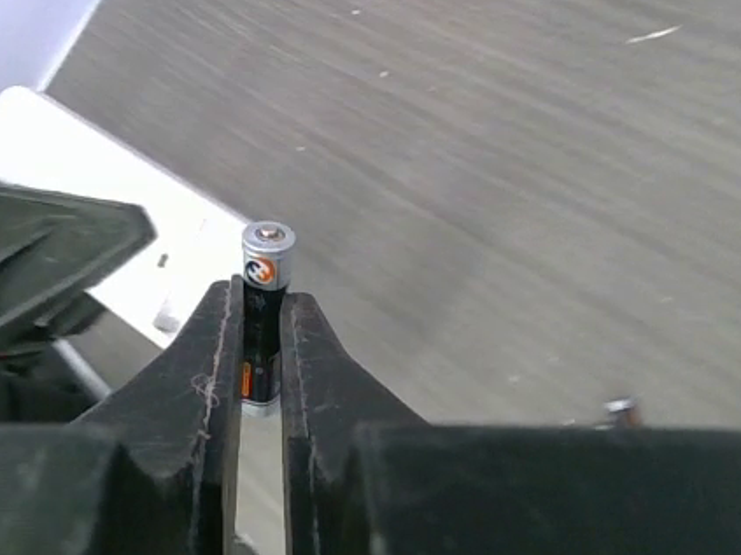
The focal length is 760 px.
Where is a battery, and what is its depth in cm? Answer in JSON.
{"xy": [265, 235], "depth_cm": 13.7}
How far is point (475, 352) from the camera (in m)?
0.416
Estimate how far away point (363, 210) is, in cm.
47.5
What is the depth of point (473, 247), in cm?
43.3
